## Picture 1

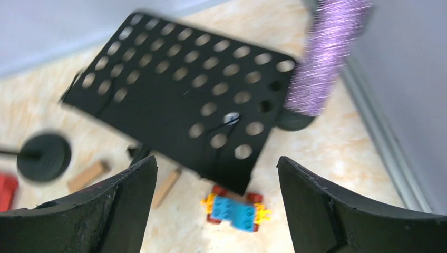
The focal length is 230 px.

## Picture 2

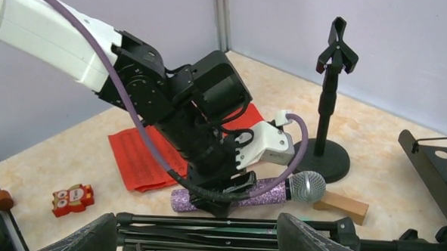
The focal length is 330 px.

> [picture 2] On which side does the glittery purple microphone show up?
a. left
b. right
b
